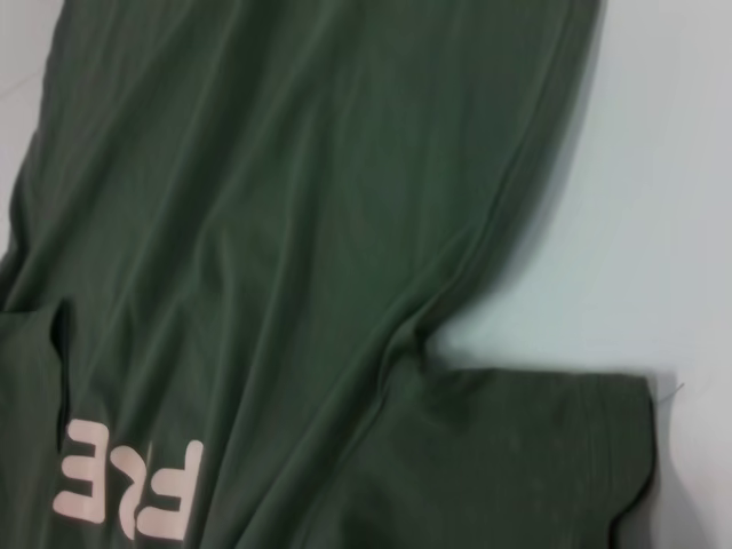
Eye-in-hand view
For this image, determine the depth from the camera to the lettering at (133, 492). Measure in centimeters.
~36.5 centimeters

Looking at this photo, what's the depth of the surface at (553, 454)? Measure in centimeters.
~22.8 centimeters

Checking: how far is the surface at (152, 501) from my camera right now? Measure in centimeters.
~35.3 centimeters

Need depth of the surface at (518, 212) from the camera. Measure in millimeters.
~256 millimeters

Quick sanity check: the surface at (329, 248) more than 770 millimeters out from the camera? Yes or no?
no

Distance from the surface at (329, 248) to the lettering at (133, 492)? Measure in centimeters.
~17.3 centimeters

